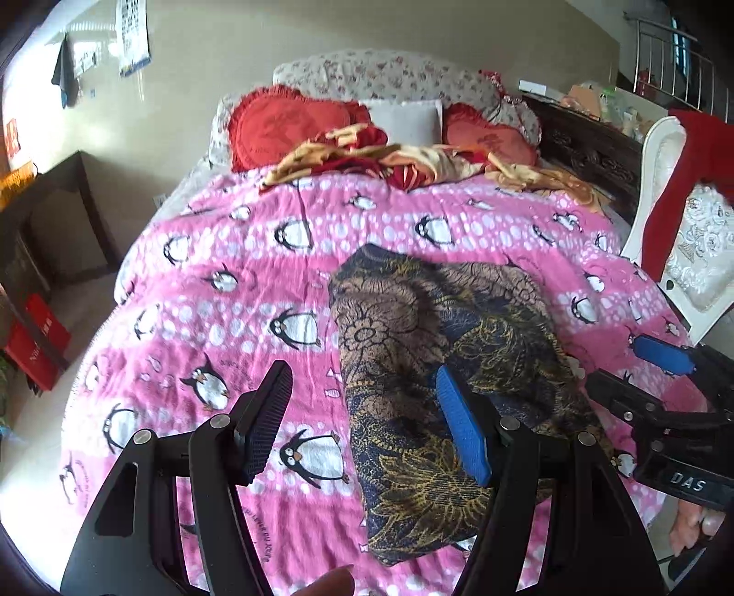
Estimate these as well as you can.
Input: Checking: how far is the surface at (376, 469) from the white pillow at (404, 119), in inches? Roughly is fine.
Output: 36 in.
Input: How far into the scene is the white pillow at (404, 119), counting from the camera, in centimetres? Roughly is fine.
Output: 76 cm.
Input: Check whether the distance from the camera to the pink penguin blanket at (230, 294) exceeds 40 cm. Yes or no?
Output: No.
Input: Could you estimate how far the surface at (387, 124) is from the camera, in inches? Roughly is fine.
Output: 29 in.
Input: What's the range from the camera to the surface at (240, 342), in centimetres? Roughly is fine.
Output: 27 cm.
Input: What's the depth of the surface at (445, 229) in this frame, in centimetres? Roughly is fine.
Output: 37 cm.
